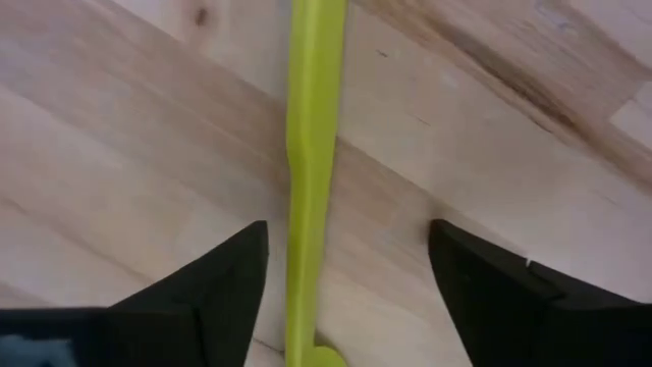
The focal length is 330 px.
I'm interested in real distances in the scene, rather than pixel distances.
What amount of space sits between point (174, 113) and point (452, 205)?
3.38 inches

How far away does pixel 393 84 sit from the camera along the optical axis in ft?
0.28

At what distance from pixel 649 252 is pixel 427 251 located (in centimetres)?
6.2

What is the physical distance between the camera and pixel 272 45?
0.09m

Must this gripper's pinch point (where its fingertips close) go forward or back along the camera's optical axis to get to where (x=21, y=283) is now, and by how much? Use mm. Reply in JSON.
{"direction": "forward", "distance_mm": 27}

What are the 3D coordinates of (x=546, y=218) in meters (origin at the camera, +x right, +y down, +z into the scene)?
(0.064, 0.011, 0.095)

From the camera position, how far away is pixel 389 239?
0.10 m

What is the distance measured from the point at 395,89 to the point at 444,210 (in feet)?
0.13

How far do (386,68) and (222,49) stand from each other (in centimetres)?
4.3

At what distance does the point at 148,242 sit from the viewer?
0.12m

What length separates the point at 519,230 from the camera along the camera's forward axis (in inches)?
3.84

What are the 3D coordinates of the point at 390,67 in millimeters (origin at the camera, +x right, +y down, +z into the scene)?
(17, -29, 84)

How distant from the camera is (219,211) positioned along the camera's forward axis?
10.8 cm

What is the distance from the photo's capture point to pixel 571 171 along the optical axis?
0.09 metres

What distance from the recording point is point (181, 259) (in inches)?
4.68

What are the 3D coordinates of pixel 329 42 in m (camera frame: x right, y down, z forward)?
(0.001, -0.031, 0.073)

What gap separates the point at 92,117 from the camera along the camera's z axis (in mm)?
101

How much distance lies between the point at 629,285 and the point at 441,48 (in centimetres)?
9.3

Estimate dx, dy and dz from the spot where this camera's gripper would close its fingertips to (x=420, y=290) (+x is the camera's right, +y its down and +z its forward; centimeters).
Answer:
(2.2, 1.8, 0.1)

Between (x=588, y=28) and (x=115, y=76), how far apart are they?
0.12 meters

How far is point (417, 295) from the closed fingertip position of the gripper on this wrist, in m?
0.03

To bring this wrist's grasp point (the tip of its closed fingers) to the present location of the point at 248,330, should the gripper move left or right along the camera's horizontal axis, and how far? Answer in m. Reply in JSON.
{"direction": "left", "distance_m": 0.030}

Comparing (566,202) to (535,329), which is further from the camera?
(566,202)
